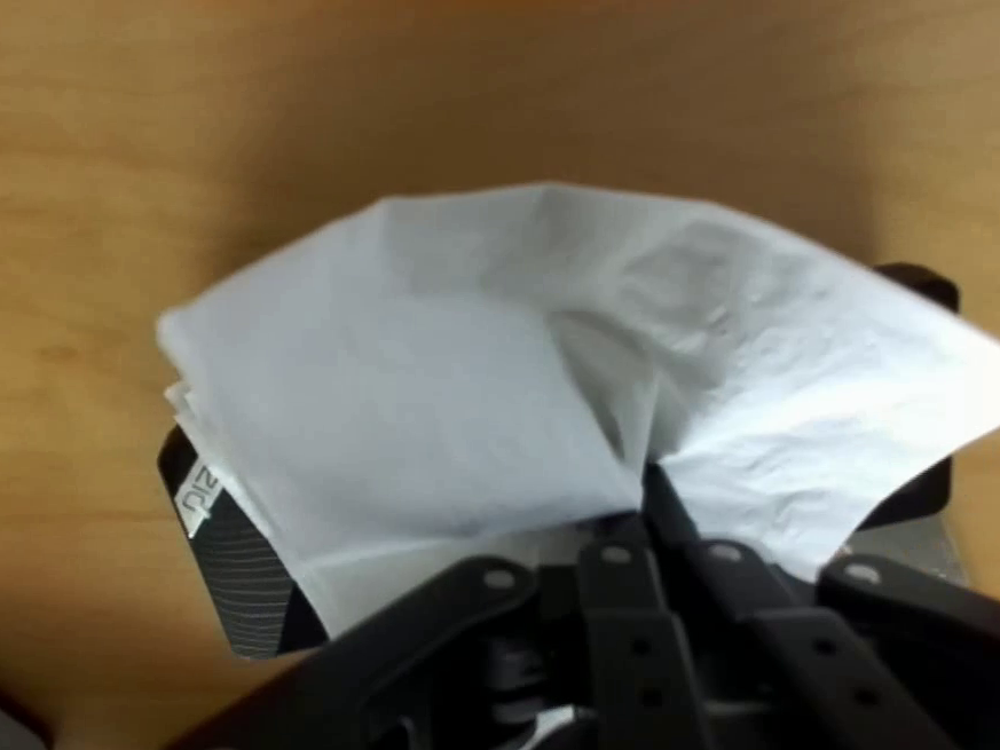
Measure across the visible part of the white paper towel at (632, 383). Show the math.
Physical size ≈ 15.2 cm
Opposite edges: (191, 437), (995, 340)
Size in the image = √((995 − 191)² + (437 − 340)²) = 810 px
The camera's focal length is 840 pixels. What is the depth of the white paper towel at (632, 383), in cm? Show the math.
Distance = focal length × physical size / size in the image = 840 × 15.2 / 810 = 15.8 cm
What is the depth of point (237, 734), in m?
0.090
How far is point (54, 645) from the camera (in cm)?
21.0
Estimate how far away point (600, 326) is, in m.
0.154
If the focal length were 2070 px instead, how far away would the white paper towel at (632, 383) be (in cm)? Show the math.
Distance = focal length × physical size / size in the image = 2070 × 15.2 / 810 = 38.8 cm
